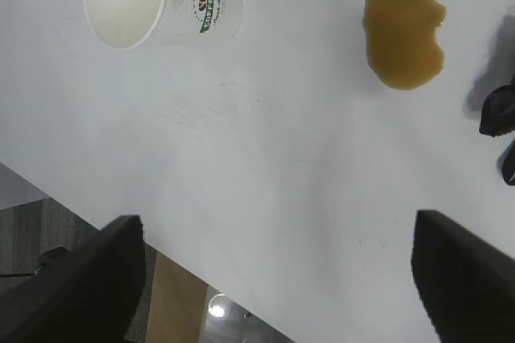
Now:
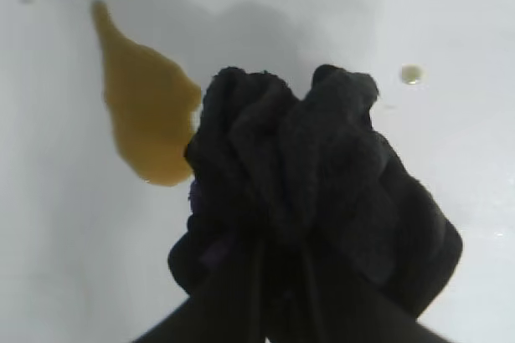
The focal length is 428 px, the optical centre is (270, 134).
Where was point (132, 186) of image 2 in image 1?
[378, 91]
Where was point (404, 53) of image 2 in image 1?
out of view
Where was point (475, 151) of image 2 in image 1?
out of view
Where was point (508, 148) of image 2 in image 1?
out of view
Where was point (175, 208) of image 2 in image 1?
[413, 109]
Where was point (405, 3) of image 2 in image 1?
out of view
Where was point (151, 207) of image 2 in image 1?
[392, 109]
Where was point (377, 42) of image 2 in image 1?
out of view
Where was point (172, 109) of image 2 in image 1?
[419, 24]
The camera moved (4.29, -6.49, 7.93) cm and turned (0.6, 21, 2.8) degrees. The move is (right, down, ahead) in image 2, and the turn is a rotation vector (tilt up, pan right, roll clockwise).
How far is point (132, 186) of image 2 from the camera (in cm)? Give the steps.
Same point in image 1: (378, 91)
Lens distortion: small
With the camera's turn undone = (378, 91) rotated by (-0.6, -21, -2.8) degrees = (217, 95)
Disparity in y = 95 - 186 = -91 px
Pixels from centre = 95 - 134 = -39 px
Depth = (focal length * move down - pixels from centre * move ahead) / disparity = (428 * (-6.49) - (-39) * 7.93) / (-91) = (-2777.72 - (-309.27)) / (-91) = -2468.45 / (-91) = 27.1 cm
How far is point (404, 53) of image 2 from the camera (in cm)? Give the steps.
Same point in image 1: out of view, so can't triangulate
Depth by eye ~ 23.9 cm
